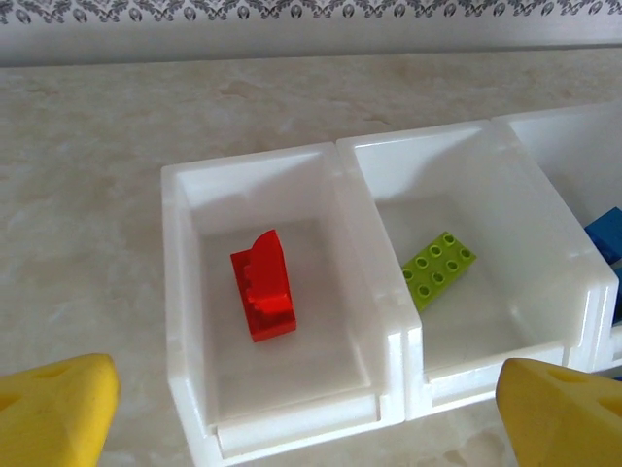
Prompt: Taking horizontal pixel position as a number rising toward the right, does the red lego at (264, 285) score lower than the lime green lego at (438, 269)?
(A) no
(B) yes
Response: B

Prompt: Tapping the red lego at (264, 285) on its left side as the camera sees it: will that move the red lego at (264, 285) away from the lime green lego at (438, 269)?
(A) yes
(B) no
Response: B

